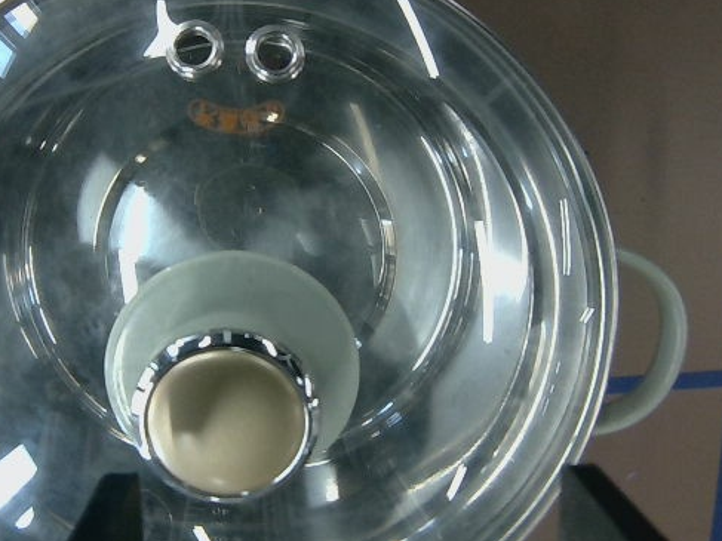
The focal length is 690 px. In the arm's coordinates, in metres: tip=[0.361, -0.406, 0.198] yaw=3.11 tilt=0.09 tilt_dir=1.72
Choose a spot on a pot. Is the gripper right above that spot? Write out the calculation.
Pot: pixel (226, 221)
Where the gripper would land: (338, 436)
Gap right in the image ≈ -0.038 m
Gap up in the image ≈ 0.037 m
Image right, in the arm's axes = (cos(yaw), sin(yaw)) = (cos(3.11), sin(3.11)) = (-1.000, 0.032)
Image up, in the arm's axes = (-sin(yaw), cos(yaw)) = (-0.032, -1.000)
Move = gap right * image right + gap up * image up = -0.038 * (-1.000, 0.032) + 0.037 * (-0.032, -1.000) = (0.037, -0.038) m
New position = tip + move = (0.361, -0.406) + (0.037, -0.038) = (0.398, -0.444) m
Length of the move = sqrt(0.037^2 + (-0.038)^2) = 0.053 m
Lined up (within 0.02 m)? 0.053 >= 0.02, so no
